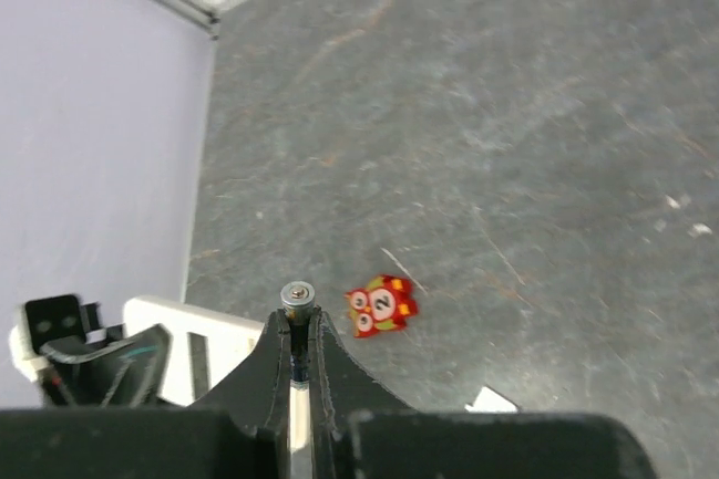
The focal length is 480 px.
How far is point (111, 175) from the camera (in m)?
0.71
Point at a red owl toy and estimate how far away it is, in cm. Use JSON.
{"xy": [382, 304], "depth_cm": 46.6}
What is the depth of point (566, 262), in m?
0.38
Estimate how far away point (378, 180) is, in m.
0.51
